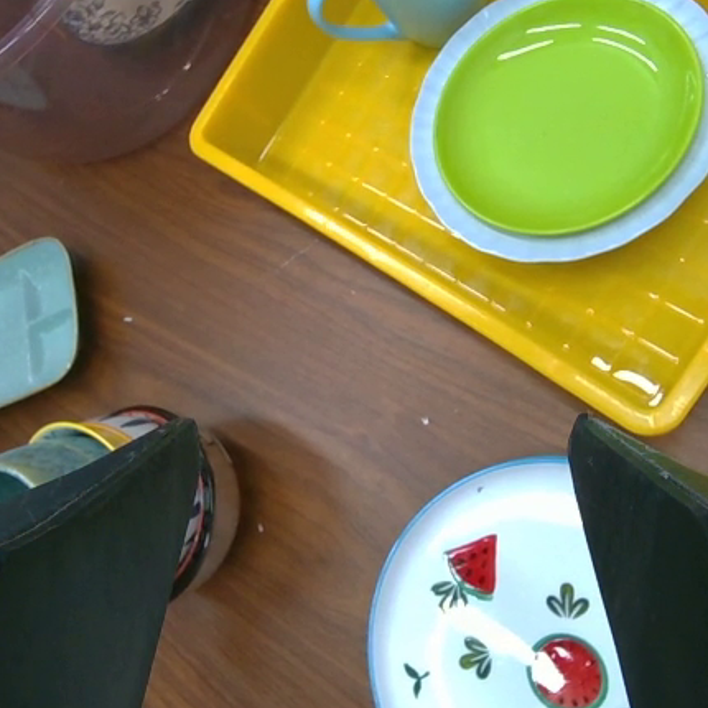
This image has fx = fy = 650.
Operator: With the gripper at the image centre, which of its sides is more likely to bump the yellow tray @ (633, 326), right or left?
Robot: right
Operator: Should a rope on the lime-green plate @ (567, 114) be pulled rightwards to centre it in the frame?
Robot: no
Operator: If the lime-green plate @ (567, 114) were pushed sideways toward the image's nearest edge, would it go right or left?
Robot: right
